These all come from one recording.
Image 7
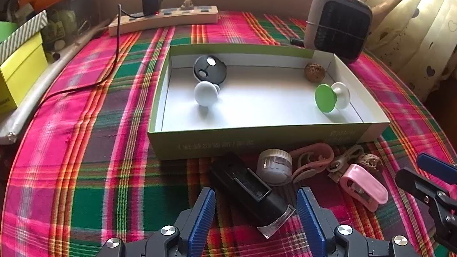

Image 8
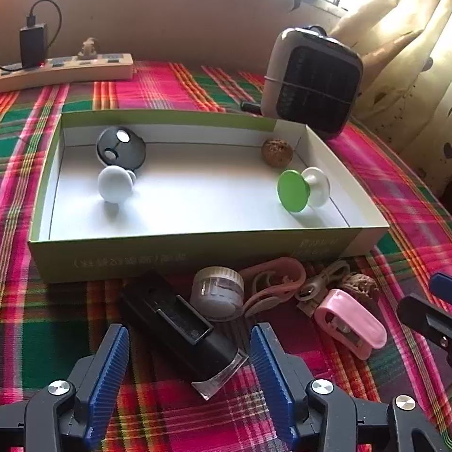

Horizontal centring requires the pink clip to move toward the left.
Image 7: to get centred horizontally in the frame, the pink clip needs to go left.
